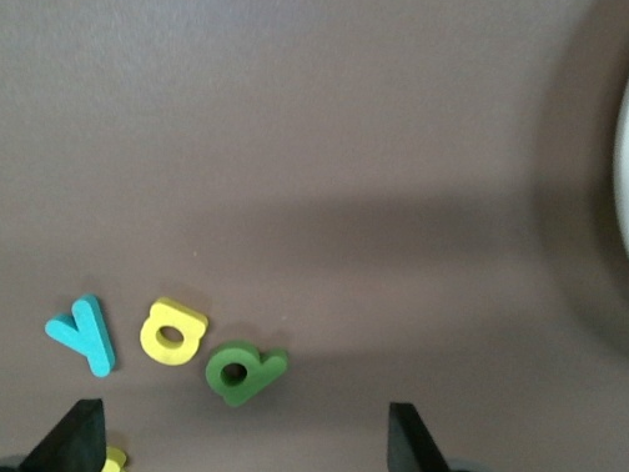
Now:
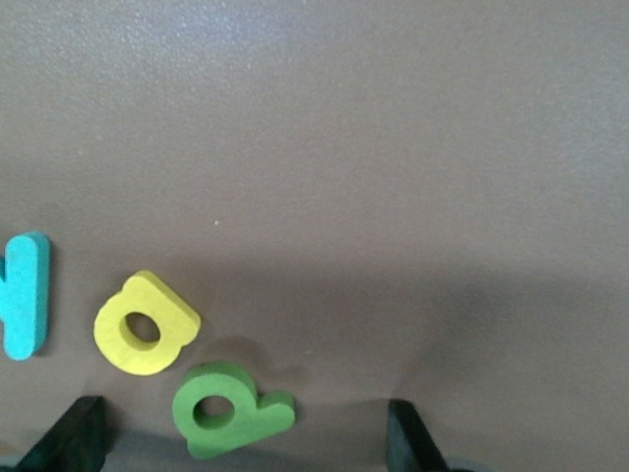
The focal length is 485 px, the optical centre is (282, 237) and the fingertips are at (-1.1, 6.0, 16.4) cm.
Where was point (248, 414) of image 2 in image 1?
[256, 369]
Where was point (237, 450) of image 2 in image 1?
[258, 393]
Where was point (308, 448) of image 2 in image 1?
[306, 380]
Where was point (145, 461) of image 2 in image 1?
[202, 416]
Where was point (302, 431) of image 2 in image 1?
[297, 370]
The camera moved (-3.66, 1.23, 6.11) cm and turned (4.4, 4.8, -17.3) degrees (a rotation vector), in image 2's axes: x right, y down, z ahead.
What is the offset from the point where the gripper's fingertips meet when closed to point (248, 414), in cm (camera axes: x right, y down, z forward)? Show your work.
In image 1: (256, 369)
Lens distortion: small
Corrected for the turn = (256, 369) rotated by (-4.4, -4.8, 17.3) degrees = (169, 391)
Parallax in x = 169 - 248 = -79 px
Pixels from centre = 169 - 282 = -113 px
Depth = (focal length × move right - pixels from centre × move ahead) / parallax = (485 × (-3.66) - (-113) × 6.11) / (-79) = (-1775.1 - (-690.43)) / (-79) = -1084.67 / (-79) = 13.7 cm
Right of the camera = (x - centre x) × depth / focal length = (248 - 282) × 13.7 / 485 = -1.0 cm
Down from the camera = (y - centre y) × depth / focal length = (414 - 237) × 13.7 / 485 = 5.0 cm
Offset = (right, down, depth) - fingertips = (-1.0, 5.0, 13.7) - (-1.1, 6.0, 16.4) = (0.1, -1.0, -2.7) cm
If I closed now, would that point be between the fingertips? maybe
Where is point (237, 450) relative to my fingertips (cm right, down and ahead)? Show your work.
In image 1: (258, 393)
Lens distortion: small
Corrected for the turn = (258, 393) rotated by (-4.4, -4.8, 17.3) degrees = (163, 416)
Parallax in x = 163 - 237 = -74 px
Pixels from centre = 163 - 282 = -119 px
Depth = (focal length × move right - pixels from centre × move ahead) / parallax = (485 × (-3.66) - (-119) × 6.11) / (-74) = (-1775.1 - (-727.09)) / (-74) = -1048.01 / (-74) = 14.2 cm
Right of the camera = (x - centre x) × depth / focal length = (237 - 282) × 14.2 / 485 = -1.3 cm
Down from the camera = (y - centre y) × depth / focal length = (450 - 237) × 14.2 / 485 = 6.2 cm
Offset = (right, down, depth) - fingertips = (-1.3, 6.2, 14.2) - (-1.1, 6.0, 16.4) = (-0.2, 0.2, -2.2) cm
If I closed now, would that point be between the fingertips? yes
